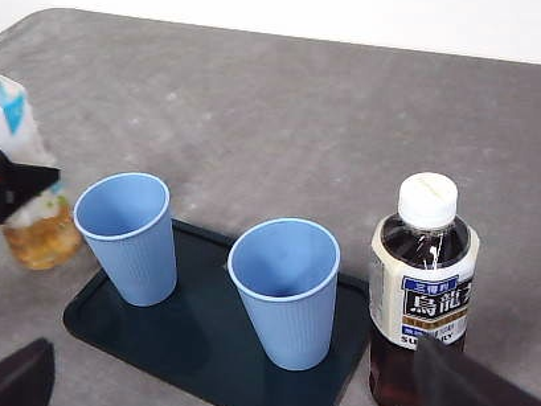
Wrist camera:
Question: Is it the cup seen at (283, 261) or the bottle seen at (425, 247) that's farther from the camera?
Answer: cup

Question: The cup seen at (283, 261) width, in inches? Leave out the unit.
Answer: 2.7

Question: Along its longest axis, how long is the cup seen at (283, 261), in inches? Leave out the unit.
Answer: 4.8

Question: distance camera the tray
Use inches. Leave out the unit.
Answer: 20.5

